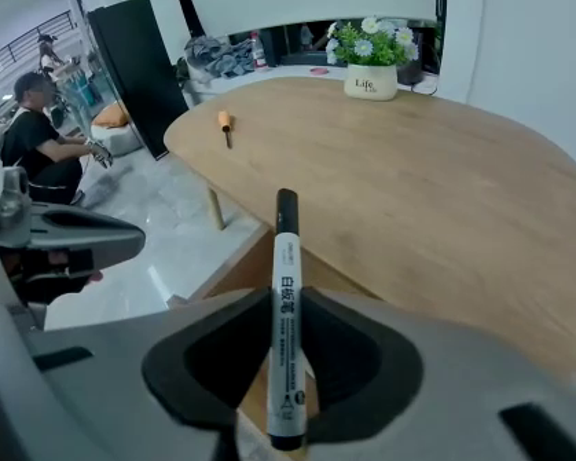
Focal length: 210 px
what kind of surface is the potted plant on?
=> It's on a light wood tabletop with rounded ends.
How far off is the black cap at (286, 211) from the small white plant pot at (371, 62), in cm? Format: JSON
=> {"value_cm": 42.0}
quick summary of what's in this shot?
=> A gripper holds a black and white marker near a wooden table with a screwdriver and a pot of flowers on it, while a person in dark clothes crouches off to the left.
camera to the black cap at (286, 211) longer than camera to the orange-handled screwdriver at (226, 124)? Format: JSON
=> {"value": false}
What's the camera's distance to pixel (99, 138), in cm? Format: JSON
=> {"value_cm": 133.1}
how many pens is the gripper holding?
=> just one
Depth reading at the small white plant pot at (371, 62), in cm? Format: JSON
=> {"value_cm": 32.6}
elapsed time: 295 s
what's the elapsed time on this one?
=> The elapsed time is 295 s.
